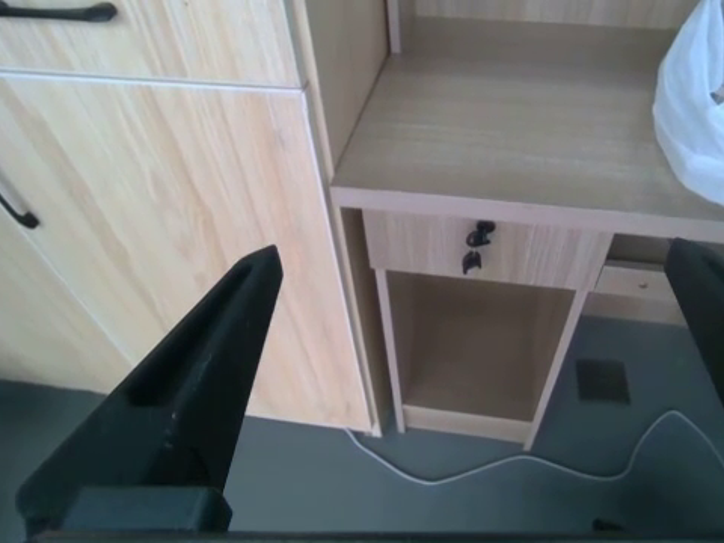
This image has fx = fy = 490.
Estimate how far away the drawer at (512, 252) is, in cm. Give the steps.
Physical size: about 25.6 cm
Edge pixels: (367, 239), (593, 260)
Size in pixels = sqrt((593 - 367)^2 + (260 - 239)^2) = 227 px
Distance = focal length * physical size / size in pixels = 490 * 25.6 / 227 = 55.3 cm
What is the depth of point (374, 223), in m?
0.552
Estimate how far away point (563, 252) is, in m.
0.547
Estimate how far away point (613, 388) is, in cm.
104.5
